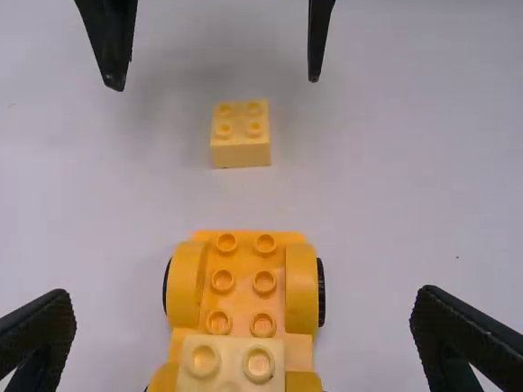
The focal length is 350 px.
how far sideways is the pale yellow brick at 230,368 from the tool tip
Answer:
4 mm to the left
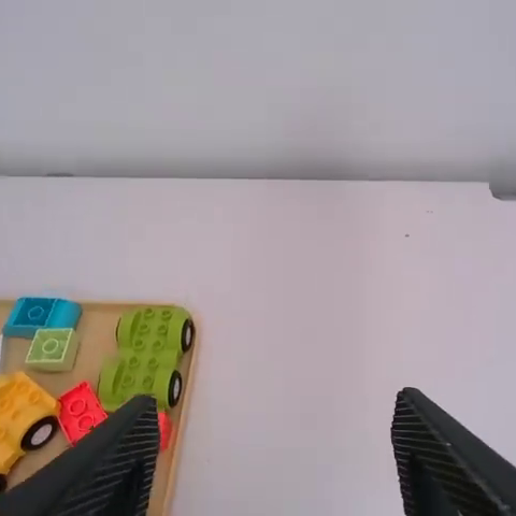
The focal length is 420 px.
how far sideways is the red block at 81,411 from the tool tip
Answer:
152 mm to the left
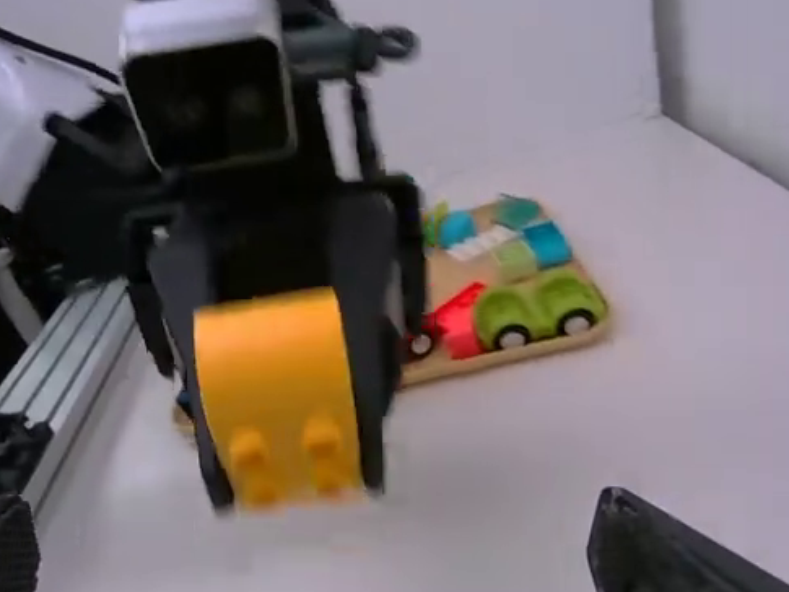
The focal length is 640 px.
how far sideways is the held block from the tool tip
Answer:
7 mm to the left
